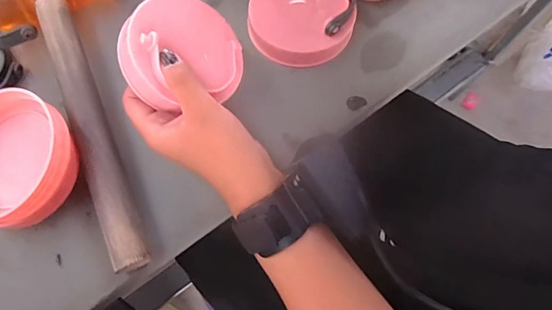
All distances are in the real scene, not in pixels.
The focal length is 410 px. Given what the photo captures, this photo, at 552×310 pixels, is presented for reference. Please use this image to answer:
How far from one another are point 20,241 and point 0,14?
202mm

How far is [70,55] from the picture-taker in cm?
31.4

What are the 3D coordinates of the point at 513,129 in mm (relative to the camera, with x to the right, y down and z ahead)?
(614, -70, 1145)

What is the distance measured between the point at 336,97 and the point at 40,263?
0.272 meters

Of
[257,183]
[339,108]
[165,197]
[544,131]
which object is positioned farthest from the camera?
[544,131]

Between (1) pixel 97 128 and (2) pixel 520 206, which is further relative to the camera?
(2) pixel 520 206

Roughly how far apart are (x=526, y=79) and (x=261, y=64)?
3.403ft

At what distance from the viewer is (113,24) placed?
0.366m

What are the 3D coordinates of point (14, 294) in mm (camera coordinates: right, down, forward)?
(-193, 104, 282)

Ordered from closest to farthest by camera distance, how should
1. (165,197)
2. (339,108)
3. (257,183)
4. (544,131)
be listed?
(257,183) → (165,197) → (339,108) → (544,131)

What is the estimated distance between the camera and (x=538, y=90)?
1176 mm

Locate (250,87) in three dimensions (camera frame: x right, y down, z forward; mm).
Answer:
(-23, -60, 356)

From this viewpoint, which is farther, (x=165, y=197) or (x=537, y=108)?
(x=537, y=108)

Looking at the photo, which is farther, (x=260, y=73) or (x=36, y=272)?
(x=260, y=73)

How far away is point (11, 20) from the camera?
0.336 metres

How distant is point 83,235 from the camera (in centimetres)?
30.1

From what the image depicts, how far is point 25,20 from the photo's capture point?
34.1 centimetres

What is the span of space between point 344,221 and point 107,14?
282mm

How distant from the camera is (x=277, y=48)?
1.149ft

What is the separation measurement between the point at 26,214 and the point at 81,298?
73mm

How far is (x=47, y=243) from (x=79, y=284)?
0.142 ft

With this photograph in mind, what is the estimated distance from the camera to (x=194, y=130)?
26.7 centimetres

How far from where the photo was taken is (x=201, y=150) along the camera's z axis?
27.3cm
